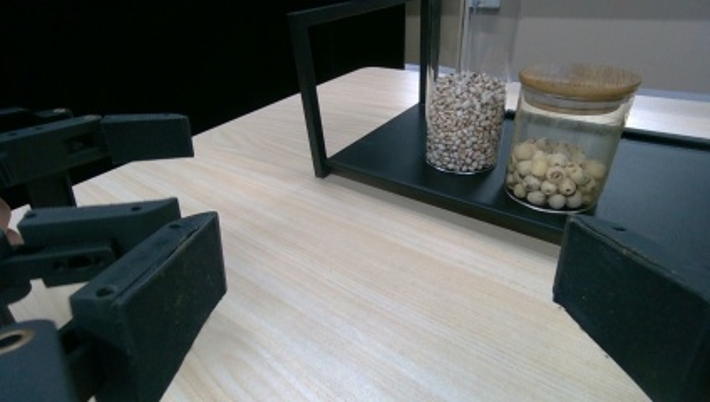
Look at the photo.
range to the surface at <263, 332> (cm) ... 22.1
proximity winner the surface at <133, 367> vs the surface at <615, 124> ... surface at <133, 367>
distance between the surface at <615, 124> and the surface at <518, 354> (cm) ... 16.6
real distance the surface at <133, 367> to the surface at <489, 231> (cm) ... 26.9
